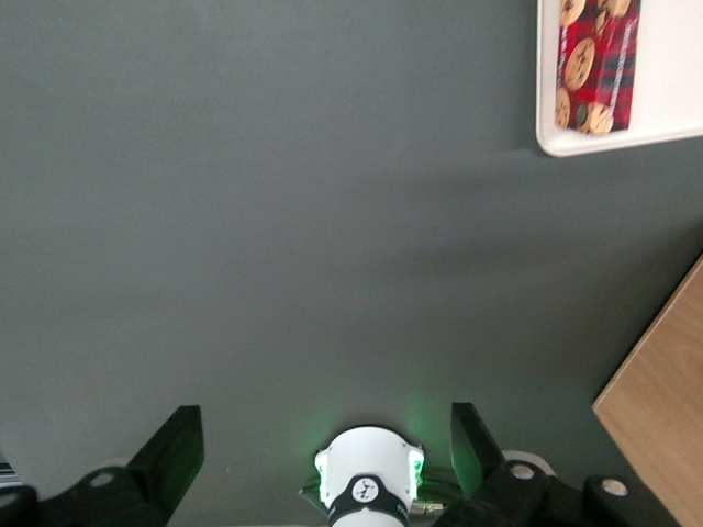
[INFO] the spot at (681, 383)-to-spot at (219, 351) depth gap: 133 mm
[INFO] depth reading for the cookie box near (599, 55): 429 mm
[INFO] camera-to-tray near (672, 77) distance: 477 mm
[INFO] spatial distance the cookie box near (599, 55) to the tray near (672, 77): 120 mm
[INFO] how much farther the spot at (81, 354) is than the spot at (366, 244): 95 mm
